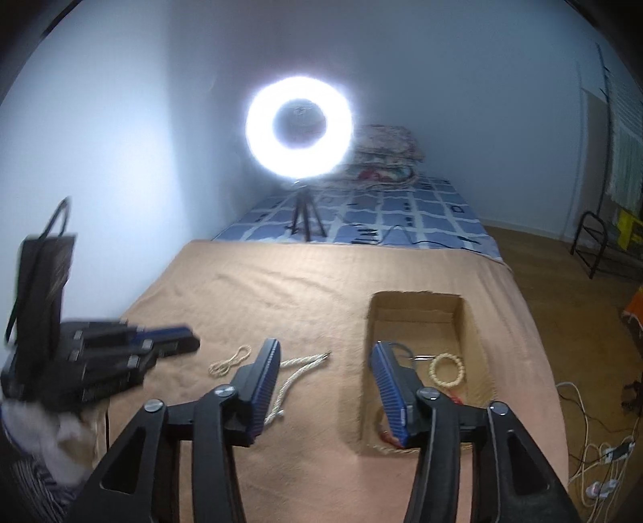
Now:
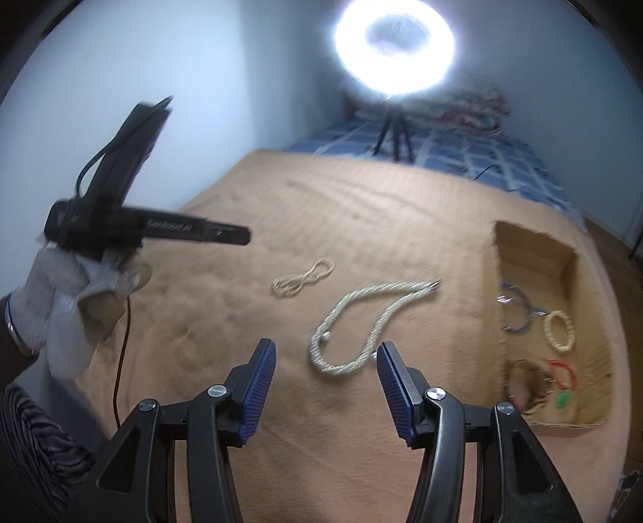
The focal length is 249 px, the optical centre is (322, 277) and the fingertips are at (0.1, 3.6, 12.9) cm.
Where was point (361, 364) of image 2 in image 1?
[271, 420]
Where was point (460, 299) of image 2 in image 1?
[348, 362]
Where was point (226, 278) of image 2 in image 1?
[177, 365]
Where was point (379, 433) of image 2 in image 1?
[289, 464]
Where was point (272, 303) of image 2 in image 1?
[210, 382]
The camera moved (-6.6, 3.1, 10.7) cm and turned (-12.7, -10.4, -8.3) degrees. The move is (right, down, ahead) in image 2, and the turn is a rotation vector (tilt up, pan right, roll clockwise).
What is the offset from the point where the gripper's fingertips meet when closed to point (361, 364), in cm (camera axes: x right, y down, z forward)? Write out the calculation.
Same point in image 1: (271, 420)
Lens distortion: too large to triangulate
Depth by eye ≈ 21.3 cm
Right of the camera ≈ 3.5 cm
Down from the camera ≈ 7.8 cm
From the fingertips = (right, down, depth) - fingertips = (3.5, 7.8, 21.3) - (0.1, 3.6, 12.9) = (3.4, 4.2, 8.4) cm
Between the fingers? no
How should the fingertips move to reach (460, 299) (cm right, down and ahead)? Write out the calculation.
Same point in image 1: (348, 362)
Lens distortion: too large to triangulate
Depth by eye ≈ 24.9 cm
Right of the camera ≈ 15.6 cm
Down from the camera ≈ 2.4 cm
From the fingertips = (right, down, depth) - fingertips = (15.6, 2.4, 24.9) - (0.1, 3.6, 12.9) = (15.5, -1.2, 12.0) cm
Between the fingers? no
